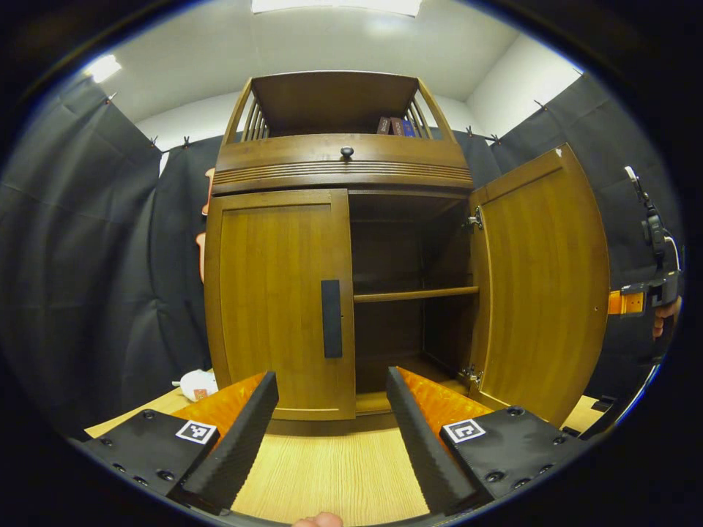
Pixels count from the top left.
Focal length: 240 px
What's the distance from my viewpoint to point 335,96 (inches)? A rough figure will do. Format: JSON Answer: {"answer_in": 26}
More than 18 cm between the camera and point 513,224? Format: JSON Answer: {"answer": true}
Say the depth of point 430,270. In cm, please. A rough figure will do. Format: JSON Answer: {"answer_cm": 71}
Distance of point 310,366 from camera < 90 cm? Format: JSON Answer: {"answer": true}
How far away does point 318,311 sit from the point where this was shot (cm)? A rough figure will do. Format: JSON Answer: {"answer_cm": 40}
